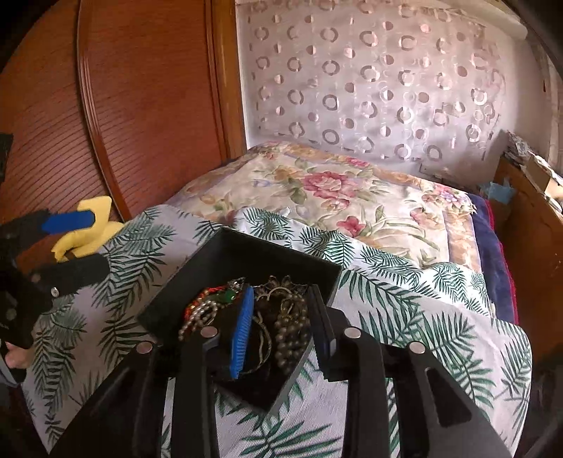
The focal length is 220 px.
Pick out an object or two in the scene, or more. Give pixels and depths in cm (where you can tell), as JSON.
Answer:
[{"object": "black open box", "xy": [225, 254], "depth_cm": 22.3}, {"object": "wooden headboard", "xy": [141, 106], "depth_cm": 63.6}, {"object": "yellow plush toy", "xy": [88, 232]}]

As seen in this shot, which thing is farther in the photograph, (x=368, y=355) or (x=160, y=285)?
(x=160, y=285)

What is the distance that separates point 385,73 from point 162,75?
5.042 ft

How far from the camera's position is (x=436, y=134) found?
1260 mm

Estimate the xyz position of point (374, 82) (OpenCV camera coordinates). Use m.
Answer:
(0.740, -1.218, 1.265)

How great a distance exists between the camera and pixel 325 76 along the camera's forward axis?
1408 millimetres

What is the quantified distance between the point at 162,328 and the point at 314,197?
781 millimetres

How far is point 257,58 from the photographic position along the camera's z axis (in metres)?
1.495

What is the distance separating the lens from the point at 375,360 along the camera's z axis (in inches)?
2.37

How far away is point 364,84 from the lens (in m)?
1.311

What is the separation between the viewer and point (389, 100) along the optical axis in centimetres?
130.5

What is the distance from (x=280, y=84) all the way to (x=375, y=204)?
1.529 meters

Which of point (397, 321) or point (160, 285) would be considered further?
point (160, 285)

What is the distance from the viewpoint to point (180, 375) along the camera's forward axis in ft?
0.168

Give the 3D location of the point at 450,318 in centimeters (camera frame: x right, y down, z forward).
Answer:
(18.5, 8.8, 16.9)

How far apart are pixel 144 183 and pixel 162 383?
38.42 inches

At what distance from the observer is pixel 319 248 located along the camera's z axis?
0.622 m

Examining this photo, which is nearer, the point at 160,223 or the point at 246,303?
the point at 246,303
